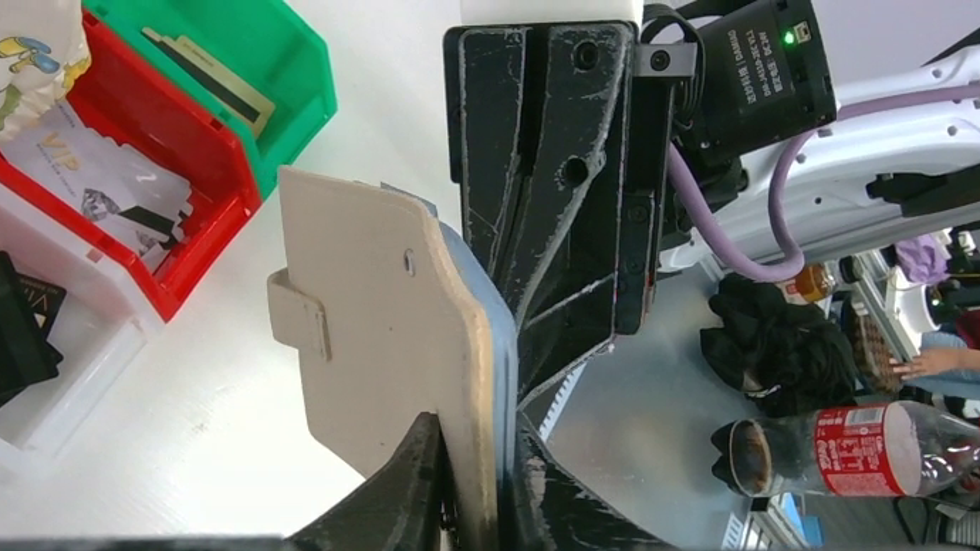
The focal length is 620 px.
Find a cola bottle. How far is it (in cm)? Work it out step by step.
Position in the image: (872, 450)
Edge pixels: (872, 406), (872, 496)
Apparent span = 496 − 406 = 90 px
Actual span ≈ 10.1 cm
Distance from the camera = focal length × actual span ÷ apparent span = 620 × 10.1 ÷ 90 = 69.6 cm
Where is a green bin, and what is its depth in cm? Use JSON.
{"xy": [253, 34], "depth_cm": 48.6}
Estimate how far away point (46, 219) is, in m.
0.339
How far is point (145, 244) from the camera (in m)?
0.430
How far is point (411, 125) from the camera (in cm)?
62.2
